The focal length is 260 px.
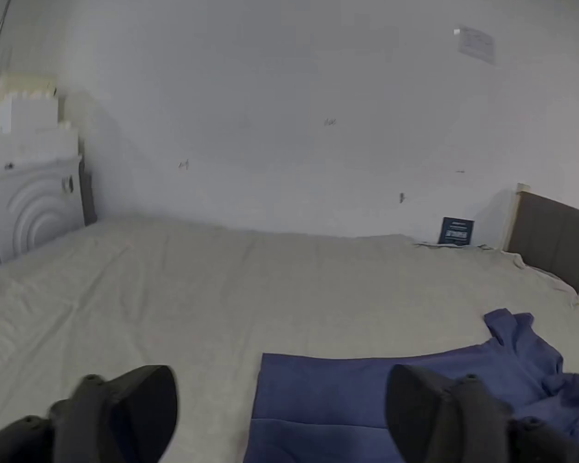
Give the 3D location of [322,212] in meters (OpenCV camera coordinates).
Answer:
(0.141, -0.083, 1.122)

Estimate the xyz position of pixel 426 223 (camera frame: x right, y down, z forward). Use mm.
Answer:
(623, -41, 1085)

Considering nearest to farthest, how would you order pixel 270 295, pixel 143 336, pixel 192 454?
pixel 192 454, pixel 143 336, pixel 270 295

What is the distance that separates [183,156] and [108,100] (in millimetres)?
584

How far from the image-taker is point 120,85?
3.367 ft

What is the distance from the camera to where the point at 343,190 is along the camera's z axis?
3.562 ft

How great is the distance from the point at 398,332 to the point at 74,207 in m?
1.470

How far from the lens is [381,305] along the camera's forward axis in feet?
1.845

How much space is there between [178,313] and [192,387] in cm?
19.4

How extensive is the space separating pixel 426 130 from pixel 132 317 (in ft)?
3.961

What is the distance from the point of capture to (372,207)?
1094mm

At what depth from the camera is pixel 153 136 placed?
43.13 inches

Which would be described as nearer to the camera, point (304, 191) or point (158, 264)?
point (158, 264)

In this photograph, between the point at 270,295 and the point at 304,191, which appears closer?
the point at 270,295

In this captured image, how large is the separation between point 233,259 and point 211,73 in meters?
0.836

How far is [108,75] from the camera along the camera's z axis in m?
1.012

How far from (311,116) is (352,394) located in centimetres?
98.7

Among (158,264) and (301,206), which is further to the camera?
(301,206)

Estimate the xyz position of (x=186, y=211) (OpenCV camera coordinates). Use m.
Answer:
(-0.492, -0.098, 1.185)

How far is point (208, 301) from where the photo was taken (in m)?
0.540

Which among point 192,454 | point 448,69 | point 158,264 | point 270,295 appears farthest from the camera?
point 448,69

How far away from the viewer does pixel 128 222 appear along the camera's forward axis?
3.522 feet

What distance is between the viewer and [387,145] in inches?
39.83
